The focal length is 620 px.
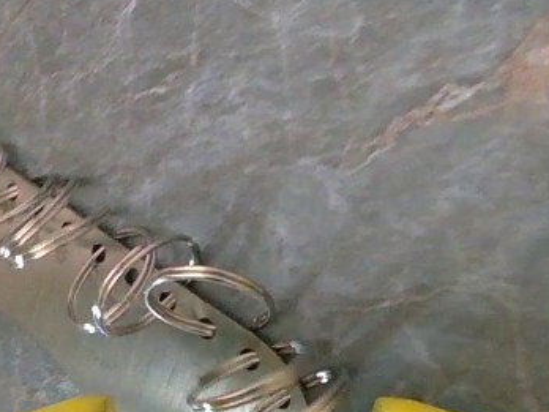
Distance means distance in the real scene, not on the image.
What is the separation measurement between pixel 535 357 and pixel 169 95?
7.9 cm

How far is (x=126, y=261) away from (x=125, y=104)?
3.2cm

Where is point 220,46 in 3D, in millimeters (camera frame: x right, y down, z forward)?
(-10, -30, 115)

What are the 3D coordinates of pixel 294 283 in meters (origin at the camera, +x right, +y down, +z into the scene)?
(0.003, 0.013, 0.109)

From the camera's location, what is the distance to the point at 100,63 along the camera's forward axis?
129mm

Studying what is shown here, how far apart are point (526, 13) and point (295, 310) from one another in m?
0.06

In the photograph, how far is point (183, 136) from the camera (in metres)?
0.12

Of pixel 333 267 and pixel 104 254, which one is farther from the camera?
pixel 104 254

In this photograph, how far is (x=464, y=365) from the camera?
0.10m

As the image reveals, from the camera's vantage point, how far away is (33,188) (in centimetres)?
14.0

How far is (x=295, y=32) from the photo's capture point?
0.352 ft

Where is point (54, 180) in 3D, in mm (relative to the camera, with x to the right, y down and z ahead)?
(-50, -6, 137)

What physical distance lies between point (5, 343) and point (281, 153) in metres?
0.09

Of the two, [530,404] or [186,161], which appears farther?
[186,161]

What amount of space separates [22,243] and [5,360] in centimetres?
3.0

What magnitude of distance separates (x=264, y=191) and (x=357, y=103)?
0.02 meters

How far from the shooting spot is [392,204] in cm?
10.0

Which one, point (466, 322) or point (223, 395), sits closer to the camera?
point (466, 322)

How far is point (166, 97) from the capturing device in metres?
0.12

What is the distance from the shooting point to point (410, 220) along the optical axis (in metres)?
0.10

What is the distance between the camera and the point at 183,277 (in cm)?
12.1
